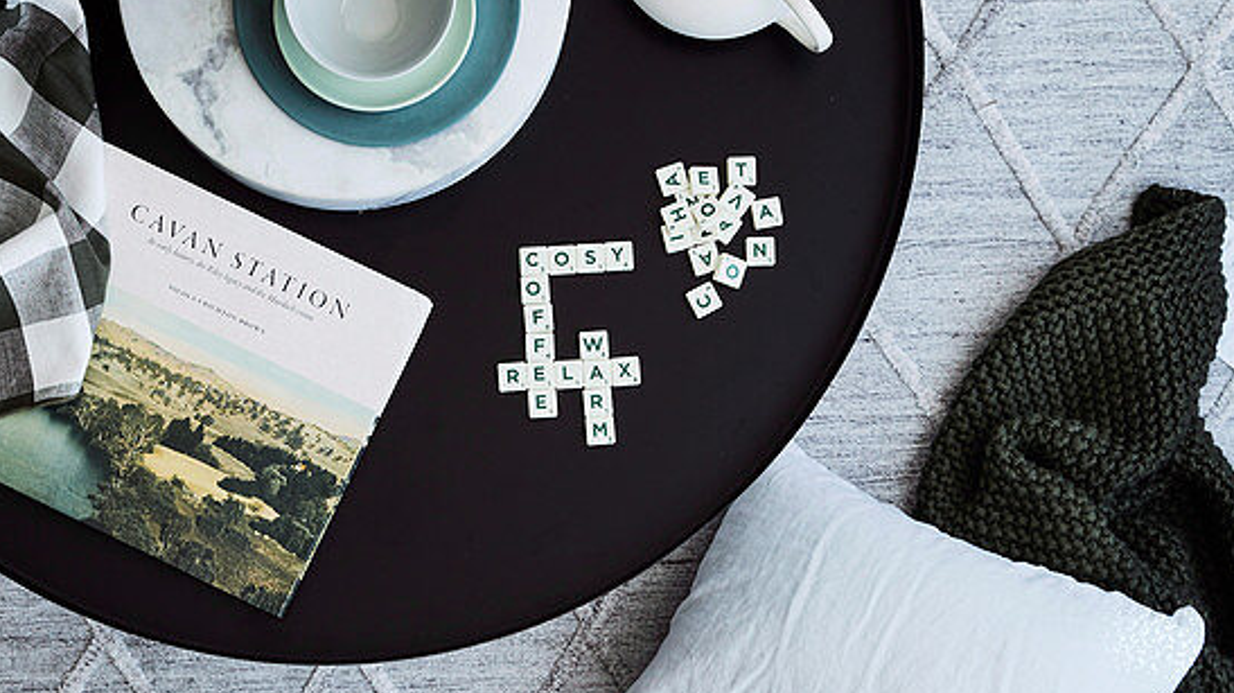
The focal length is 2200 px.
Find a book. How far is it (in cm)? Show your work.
Location: (206, 391)
Endpoints: (46, 504), (368, 272)
Span in pixels = √((368 − 46)² + (504 − 272)²) = 397 px
Physical span ≈ 26.1 cm
Distance from the camera = focal length × physical span ÷ span in pixels = 2200 × 26.1 ÷ 397 = 144.6 cm
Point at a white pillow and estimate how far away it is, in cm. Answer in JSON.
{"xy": [912, 680], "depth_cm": 156.1}
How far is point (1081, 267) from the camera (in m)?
1.734
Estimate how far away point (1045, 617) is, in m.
1.560
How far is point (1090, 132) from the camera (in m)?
1.784
